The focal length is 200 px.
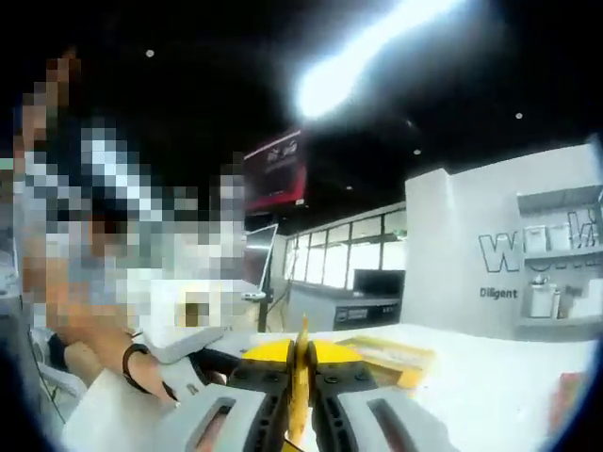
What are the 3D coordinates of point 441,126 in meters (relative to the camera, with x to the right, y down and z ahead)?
(1.622, -1.373, 1.575)

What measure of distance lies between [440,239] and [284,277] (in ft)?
14.31

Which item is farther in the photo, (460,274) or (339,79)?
(460,274)

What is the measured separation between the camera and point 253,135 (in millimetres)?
2147

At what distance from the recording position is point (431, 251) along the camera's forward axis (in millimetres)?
2088

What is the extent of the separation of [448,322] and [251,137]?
328.0 cm

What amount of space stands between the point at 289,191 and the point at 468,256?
2.29 m

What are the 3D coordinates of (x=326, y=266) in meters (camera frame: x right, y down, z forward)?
(0.587, 0.558, 4.778)

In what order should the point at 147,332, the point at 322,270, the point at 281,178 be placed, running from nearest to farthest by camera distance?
the point at 147,332, the point at 281,178, the point at 322,270

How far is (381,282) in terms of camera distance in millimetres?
3137

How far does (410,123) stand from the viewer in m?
1.70

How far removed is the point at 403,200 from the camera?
3181 mm

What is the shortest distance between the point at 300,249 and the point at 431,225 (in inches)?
158.51

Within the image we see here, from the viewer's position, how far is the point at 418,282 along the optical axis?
2173 mm

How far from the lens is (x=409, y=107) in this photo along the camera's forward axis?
4.921 ft

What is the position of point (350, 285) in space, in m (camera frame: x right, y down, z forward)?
(1.023, 0.880, 4.026)

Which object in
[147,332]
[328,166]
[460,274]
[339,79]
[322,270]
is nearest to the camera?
[147,332]

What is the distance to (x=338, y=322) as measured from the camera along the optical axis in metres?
2.01

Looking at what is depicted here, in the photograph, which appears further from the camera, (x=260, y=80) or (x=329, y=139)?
(x=329, y=139)

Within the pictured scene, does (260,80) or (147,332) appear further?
(260,80)

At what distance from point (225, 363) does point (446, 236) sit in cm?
257.0

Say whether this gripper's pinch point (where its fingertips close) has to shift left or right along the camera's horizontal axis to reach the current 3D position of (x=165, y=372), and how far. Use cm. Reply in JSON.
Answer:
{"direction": "left", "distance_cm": 11.0}

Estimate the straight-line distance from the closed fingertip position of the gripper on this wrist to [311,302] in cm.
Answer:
234.2

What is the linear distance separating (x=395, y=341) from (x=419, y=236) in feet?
6.93

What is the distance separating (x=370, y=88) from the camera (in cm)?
139.0

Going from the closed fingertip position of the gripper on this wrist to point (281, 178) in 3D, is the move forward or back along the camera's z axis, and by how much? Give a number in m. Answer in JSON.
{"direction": "forward", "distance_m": 0.520}

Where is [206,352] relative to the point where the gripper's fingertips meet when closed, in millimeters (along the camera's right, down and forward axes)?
(-90, 34, 4)
